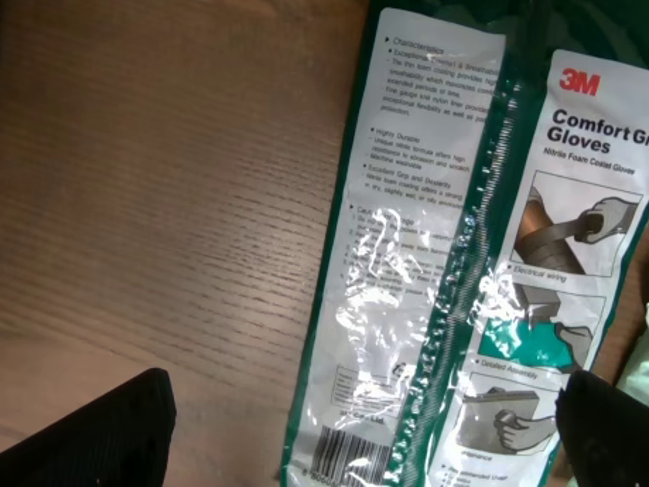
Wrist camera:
Along where the gripper points, the separation between its tips and the package at (533, 78) is 0.116 m.
The barcode lies ahead of the gripper tips, along the gripper axis, by 0.085 m.
In the wrist camera image, the vertical offset of the barcode from the gripper's pointing line is 0.130 m down.
Aiming the tool tip at the package at (533, 78) without moving forward requires 0.067 m right and 0.048 m up.
